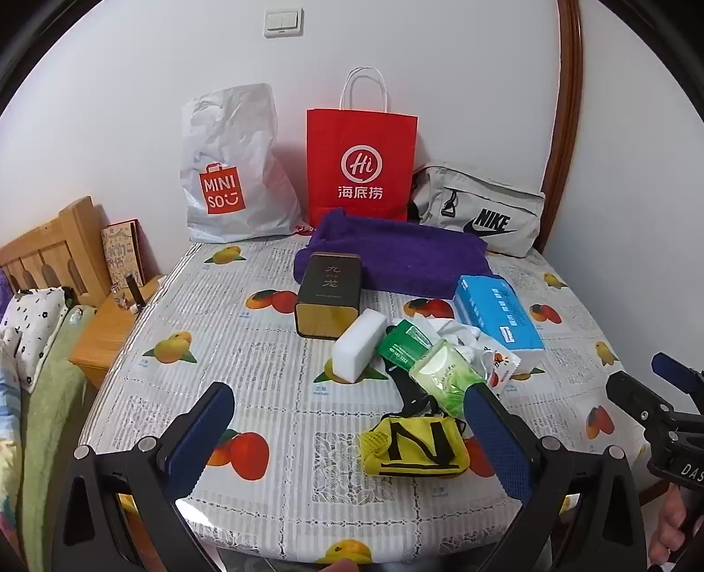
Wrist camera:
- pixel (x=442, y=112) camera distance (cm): 57.5
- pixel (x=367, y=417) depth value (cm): 27.3
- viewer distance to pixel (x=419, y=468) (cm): 20.0
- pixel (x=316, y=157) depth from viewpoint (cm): 52.8
